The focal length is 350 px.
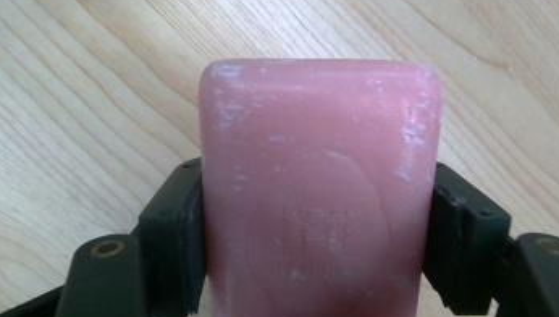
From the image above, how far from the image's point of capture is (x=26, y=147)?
0.488ft

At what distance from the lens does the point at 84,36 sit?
0.469 feet

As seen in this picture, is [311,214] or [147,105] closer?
[311,214]

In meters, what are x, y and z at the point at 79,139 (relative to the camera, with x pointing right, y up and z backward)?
(-0.083, 0.008, -0.149)

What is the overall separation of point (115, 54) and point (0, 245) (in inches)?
3.89

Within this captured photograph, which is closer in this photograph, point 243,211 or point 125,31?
point 243,211

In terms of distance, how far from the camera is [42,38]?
0.143m

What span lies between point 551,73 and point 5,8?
8.89 inches

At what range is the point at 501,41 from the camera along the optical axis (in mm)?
147

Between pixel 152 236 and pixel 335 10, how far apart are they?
11.6cm

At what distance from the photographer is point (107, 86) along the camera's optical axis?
0.146 m

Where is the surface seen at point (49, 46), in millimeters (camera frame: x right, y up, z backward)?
(-92, 45, -143)

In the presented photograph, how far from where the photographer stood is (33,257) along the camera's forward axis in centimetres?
15.7

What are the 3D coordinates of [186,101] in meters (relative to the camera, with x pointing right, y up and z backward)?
(-0.038, 0.024, -0.148)

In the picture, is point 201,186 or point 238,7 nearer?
point 201,186

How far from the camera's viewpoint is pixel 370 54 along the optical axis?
146 millimetres

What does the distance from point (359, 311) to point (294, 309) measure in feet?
0.048

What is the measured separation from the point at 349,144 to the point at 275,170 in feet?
0.052

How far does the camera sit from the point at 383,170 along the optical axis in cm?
7.1

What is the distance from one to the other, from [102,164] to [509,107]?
0.178m

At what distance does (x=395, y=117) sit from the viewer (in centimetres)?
6.9
